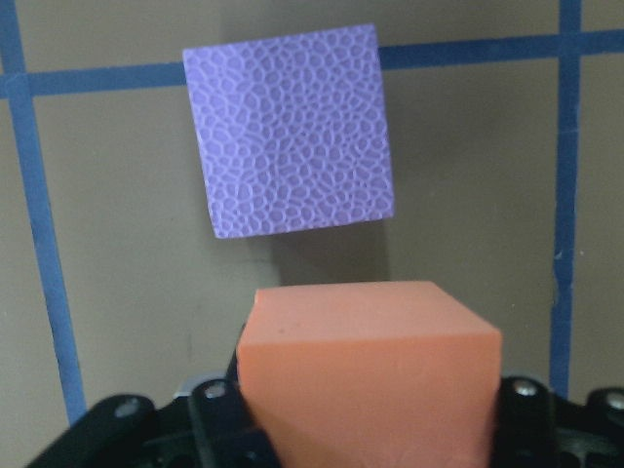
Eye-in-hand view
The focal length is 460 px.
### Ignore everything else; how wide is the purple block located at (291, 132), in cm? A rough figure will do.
~6 cm.

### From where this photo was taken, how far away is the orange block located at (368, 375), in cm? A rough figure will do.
~10 cm.

